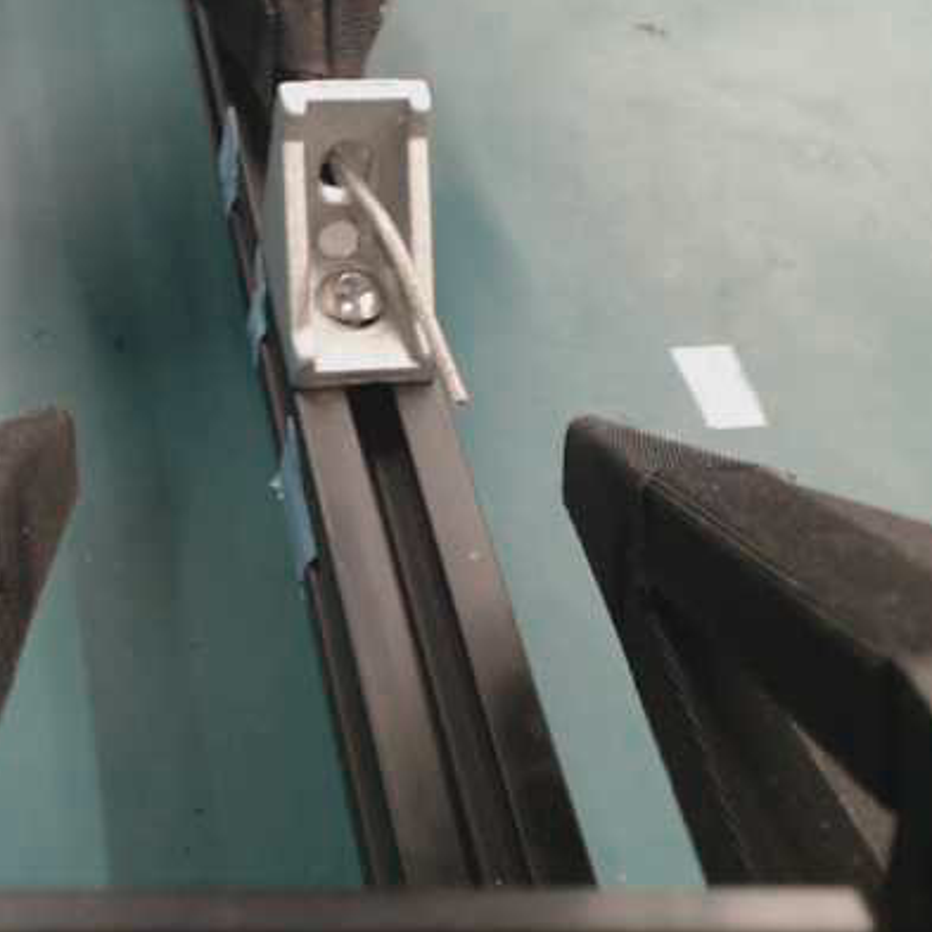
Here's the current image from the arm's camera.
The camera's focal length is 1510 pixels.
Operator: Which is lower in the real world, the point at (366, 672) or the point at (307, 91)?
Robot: point at (366, 672)
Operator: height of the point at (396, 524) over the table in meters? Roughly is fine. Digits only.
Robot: 0.03
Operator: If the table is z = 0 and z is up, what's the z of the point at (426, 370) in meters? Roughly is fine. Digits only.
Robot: 0.04
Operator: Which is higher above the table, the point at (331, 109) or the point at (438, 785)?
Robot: point at (331, 109)
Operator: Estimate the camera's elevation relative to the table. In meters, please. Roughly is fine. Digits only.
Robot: 0.18
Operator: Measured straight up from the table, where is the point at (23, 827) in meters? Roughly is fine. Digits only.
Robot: 0.00
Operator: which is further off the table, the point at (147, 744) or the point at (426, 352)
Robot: point at (426, 352)
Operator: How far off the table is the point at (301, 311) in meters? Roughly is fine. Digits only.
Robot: 0.04
